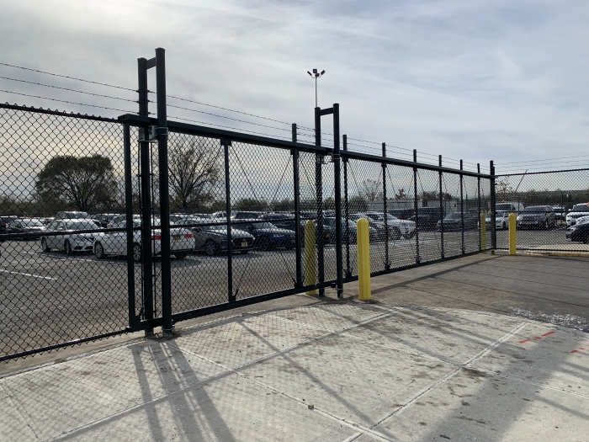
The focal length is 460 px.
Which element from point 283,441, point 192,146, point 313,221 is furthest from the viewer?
point 313,221

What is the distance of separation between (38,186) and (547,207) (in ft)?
61.1

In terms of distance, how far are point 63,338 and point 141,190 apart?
2.14m

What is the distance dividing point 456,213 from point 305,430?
10481 millimetres

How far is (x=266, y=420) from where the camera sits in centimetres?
324

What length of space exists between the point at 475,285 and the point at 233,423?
677cm

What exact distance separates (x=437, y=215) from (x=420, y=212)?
961mm

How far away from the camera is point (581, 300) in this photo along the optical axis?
732 cm

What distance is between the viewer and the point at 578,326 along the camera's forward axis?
230 inches

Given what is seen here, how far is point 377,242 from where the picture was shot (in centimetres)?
935

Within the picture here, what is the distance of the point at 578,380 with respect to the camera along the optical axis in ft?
12.9

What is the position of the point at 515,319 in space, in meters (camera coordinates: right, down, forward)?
(2.86, 1.28, 6.01)

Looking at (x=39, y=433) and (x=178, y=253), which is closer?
(x=39, y=433)

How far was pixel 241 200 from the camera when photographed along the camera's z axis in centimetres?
643

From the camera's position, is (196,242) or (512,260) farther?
(512,260)

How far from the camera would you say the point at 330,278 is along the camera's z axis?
9.14 m

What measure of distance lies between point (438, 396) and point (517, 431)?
25.4 inches

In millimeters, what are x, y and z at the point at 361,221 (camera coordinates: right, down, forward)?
(1042, 13, 7219)

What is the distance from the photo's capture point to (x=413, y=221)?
10.5 meters

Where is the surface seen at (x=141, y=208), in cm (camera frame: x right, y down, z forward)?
(-171, -14, 518)

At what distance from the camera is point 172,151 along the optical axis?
5.50 metres

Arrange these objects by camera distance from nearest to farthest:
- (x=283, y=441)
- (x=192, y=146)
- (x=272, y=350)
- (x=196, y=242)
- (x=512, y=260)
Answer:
(x=283, y=441)
(x=272, y=350)
(x=192, y=146)
(x=196, y=242)
(x=512, y=260)

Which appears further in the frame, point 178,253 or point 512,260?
point 512,260
